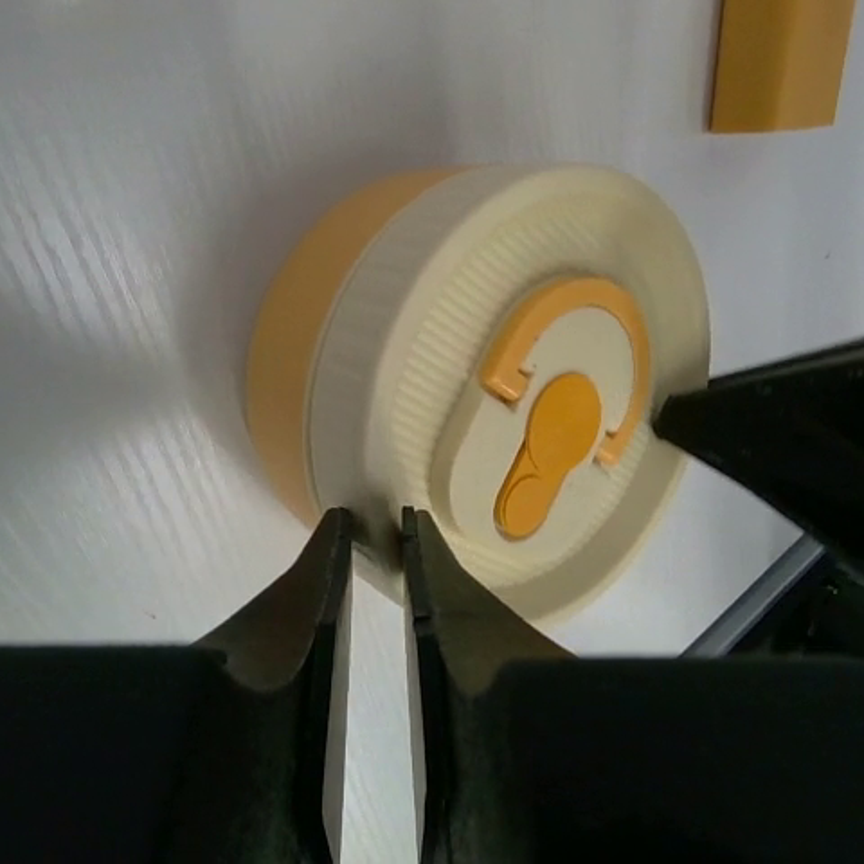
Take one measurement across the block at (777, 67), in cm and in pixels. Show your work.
Actual size: about 5.1 cm
Edges: (713, 67), (843, 67)
Apparent size = 843 - 713 = 130 px
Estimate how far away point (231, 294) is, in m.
0.178
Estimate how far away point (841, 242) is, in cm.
36.6
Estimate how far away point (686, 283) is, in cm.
18.1
